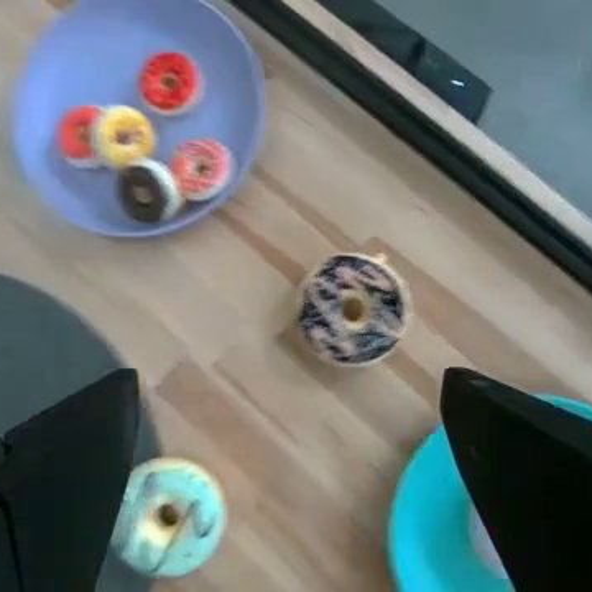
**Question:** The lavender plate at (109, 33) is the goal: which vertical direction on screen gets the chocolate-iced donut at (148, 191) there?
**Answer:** up

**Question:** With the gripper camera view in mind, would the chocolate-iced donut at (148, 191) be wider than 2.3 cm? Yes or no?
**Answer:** yes

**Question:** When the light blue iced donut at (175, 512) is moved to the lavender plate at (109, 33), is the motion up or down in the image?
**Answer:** up

